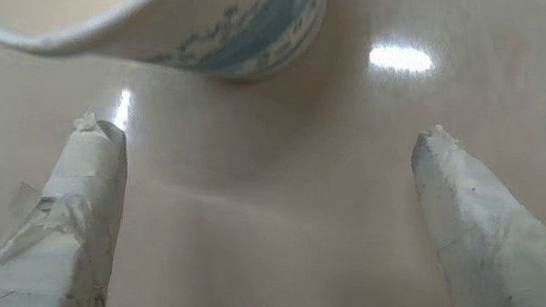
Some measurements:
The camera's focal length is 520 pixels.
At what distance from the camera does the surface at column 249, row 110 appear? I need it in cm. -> 17.2 cm
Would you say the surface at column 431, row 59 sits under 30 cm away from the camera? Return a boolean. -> true
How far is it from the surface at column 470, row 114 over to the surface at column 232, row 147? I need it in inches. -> 2.8 in
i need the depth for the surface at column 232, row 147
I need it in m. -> 0.173 m
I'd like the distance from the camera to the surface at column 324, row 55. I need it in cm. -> 16.8 cm
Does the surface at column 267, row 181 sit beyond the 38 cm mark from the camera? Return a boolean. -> false
